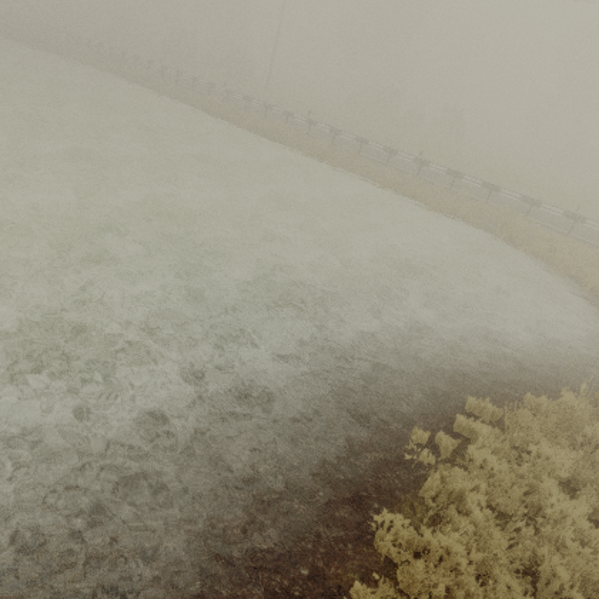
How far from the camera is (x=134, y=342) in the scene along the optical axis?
7.60 m

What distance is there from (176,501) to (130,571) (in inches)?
36.7

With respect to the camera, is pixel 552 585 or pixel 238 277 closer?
pixel 552 585

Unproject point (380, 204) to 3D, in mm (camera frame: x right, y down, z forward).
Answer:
(3506, -4115, 21178)

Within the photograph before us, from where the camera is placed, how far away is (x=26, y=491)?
4.66 meters

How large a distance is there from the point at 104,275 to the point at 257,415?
198 inches

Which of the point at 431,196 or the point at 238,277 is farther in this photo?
the point at 431,196

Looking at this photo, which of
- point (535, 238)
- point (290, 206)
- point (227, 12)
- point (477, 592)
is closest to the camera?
point (477, 592)

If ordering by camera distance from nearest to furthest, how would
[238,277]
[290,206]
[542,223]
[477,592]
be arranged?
1. [477,592]
2. [238,277]
3. [290,206]
4. [542,223]

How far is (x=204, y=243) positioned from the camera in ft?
40.5

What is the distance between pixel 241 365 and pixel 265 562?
3.57 metres

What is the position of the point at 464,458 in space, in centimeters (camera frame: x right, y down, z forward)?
(247, 242, 684)

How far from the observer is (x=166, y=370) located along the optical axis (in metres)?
7.12

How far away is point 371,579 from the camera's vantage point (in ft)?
15.4

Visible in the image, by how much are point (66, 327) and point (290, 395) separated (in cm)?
400

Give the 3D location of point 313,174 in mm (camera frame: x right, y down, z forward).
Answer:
(579, -6085, 23590)

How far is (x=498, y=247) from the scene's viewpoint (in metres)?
18.7

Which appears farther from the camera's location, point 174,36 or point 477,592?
point 174,36

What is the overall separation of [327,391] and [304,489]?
2.22 m

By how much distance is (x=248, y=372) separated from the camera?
7.54 meters
